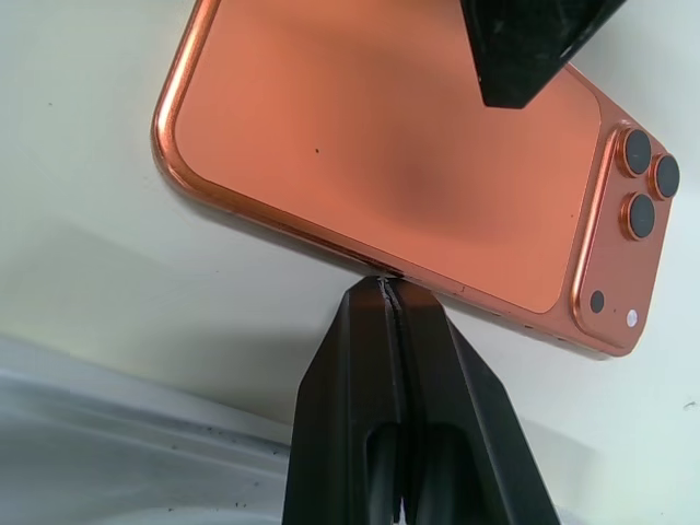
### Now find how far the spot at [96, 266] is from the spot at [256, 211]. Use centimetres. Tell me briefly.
About 3.2cm.

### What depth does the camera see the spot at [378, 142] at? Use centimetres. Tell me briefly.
Its depth is about 9.0cm.

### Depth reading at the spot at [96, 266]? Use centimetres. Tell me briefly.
Estimated at 8.0cm.

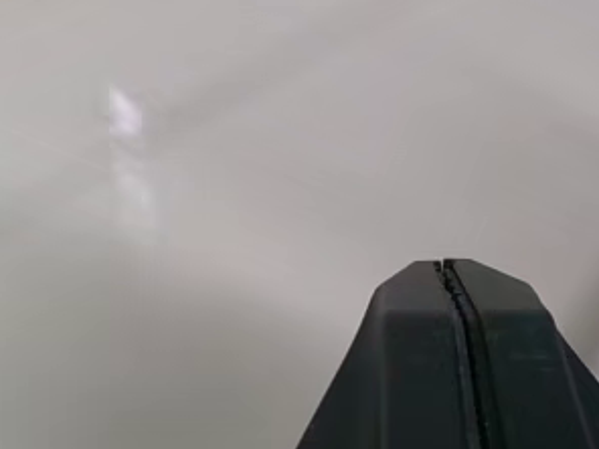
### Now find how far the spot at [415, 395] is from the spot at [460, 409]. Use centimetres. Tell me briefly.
About 0.4cm.

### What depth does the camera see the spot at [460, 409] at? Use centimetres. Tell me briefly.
Its depth is about 6.4cm.

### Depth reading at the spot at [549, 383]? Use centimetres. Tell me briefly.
Estimated at 6.7cm.

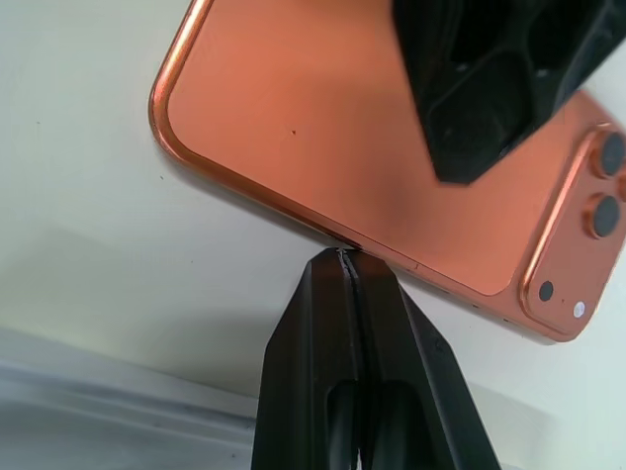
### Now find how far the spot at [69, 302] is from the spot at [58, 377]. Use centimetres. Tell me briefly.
About 1.6cm.

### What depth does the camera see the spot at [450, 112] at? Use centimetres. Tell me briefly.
Its depth is about 6.1cm.

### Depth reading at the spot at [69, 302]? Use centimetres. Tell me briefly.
Estimated at 8.2cm.

